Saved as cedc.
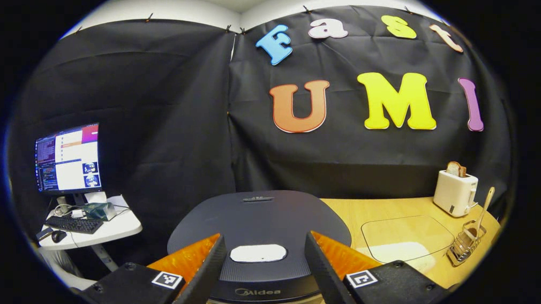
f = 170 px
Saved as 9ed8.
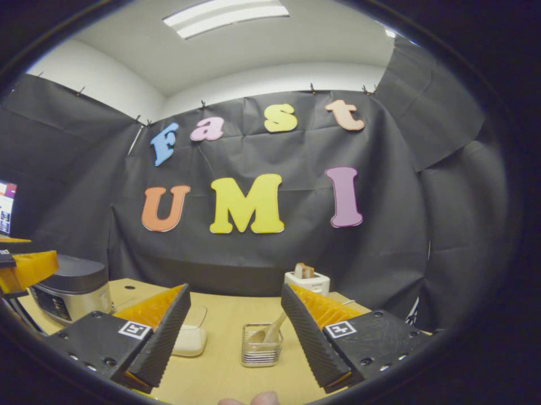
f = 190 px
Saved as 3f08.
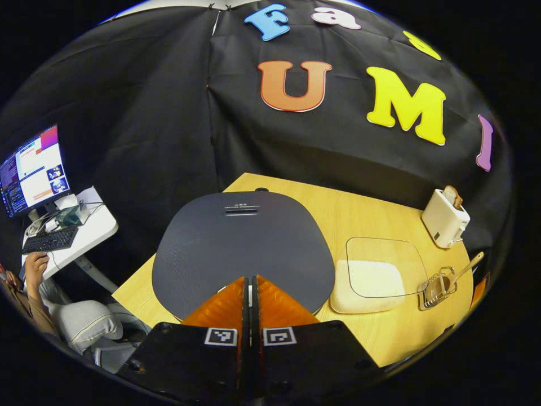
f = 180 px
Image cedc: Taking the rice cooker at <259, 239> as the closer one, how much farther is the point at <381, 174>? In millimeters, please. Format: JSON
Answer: {"value_mm": 453}
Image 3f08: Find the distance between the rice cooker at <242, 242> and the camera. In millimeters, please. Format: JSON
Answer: {"value_mm": 186}
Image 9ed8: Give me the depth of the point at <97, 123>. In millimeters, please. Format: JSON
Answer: {"value_mm": 787}
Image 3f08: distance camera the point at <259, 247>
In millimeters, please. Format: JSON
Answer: {"value_mm": 180}
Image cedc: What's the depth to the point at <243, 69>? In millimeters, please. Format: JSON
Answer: {"value_mm": 929}
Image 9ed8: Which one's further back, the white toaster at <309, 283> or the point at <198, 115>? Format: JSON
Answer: {"value": "point at <198, 115>"}
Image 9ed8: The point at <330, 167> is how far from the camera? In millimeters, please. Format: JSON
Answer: {"value_mm": 844}
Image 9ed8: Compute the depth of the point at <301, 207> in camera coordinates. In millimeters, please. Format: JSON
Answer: {"value_mm": 800}
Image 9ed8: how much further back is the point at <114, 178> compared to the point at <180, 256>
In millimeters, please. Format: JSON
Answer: {"value_mm": 160}
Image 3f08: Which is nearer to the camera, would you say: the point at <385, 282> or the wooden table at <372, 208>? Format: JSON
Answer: {"value": "point at <385, 282>"}
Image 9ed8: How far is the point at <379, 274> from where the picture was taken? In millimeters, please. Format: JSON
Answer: {"value_mm": 679}
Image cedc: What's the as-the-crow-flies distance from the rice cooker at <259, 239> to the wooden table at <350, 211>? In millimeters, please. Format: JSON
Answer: {"value_mm": 516}
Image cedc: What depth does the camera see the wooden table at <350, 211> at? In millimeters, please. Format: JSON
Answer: {"value_mm": 528}
